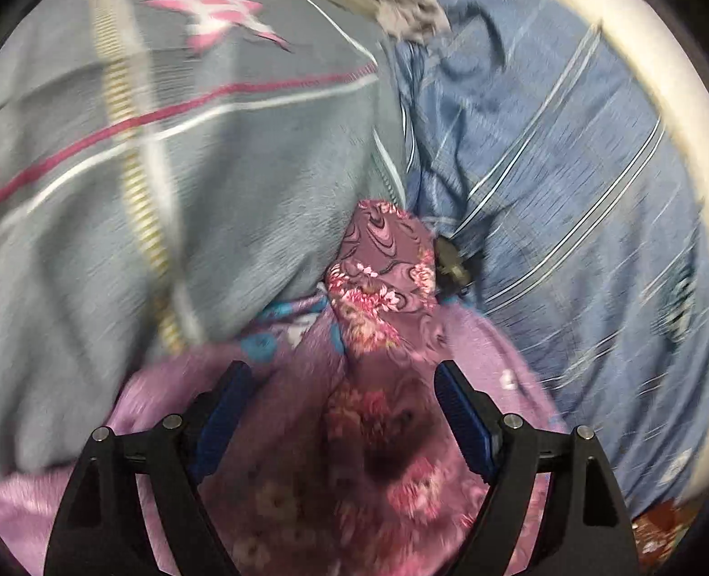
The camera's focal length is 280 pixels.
Please tell me the depth of point column 251, row 58 as seen from the camera.
Answer: 4 inches
How much distance separates the camera from point column 501, row 360?
Answer: 10 inches
need distance point column 549, row 263 to point column 562, row 278
Answer: 1 inch
What's the camera depth reading for point column 195, row 167?
Answer: 3 inches
How much farther off is point column 549, row 263 than point column 211, row 444?
Answer: 7 inches
Which is further into the scene, point column 128, row 192 or point column 562, row 278?
Answer: point column 562, row 278
Could you tell me how far apart point column 128, row 192 and point column 251, row 58 really are?
Answer: 3 inches
Quick check: how far is point column 501, row 360 from point column 195, row 167?
Answer: 12 inches
